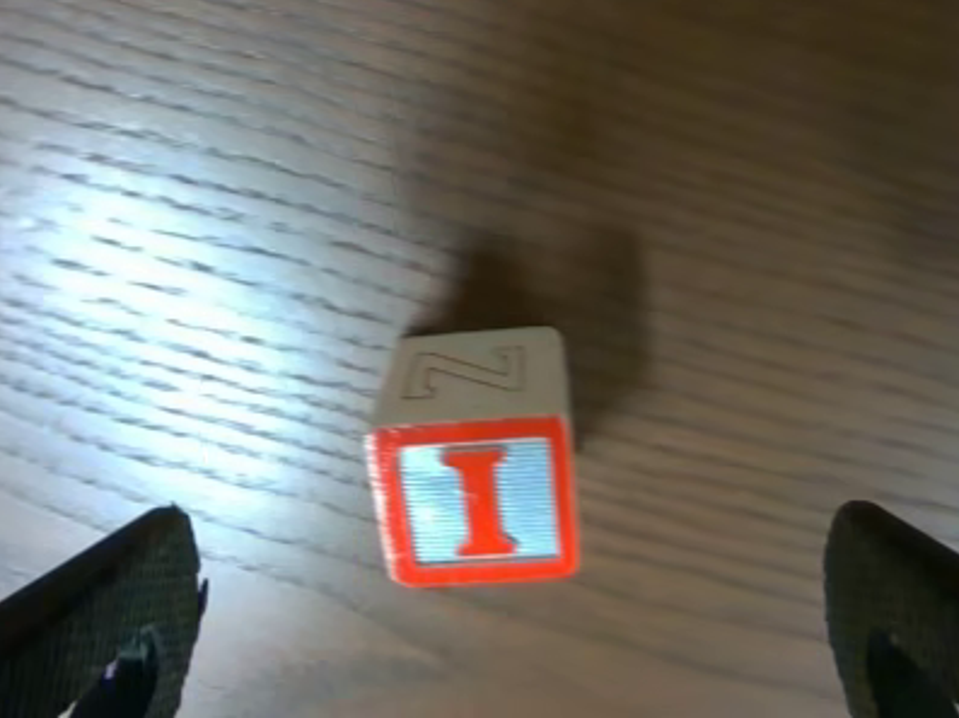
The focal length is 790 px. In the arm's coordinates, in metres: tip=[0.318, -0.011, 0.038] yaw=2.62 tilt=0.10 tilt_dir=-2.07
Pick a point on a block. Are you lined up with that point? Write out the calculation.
Block: at (472, 475)
Going straight down, the gripper lands at: (500, 463)
Offset right in the image ≈ -0.004 m
Offset up in the image ≈ -0.002 m
Image right, in the arm's axes = (cos(yaw), sin(yaw)) = (cos(2.62), sin(2.62)) = (-0.867, 0.498)
Image up, in the arm's axes = (-sin(yaw), cos(yaw)) = (-0.498, -0.867)
Move = offset right × image right + offset up × image up = -0.004 × (-0.867, 0.498) + (-0.002) × (-0.498, -0.867) = (0.004, 0.000) m
New position = tip + move = (0.318, -0.011) + (0.004, 0.000) = (0.322, -0.011) m
Distance to move = √(0.004² + 0.000²) = 0.004 m
Lined up (within 0.02 m)? 0.004 < 0.02, so yes
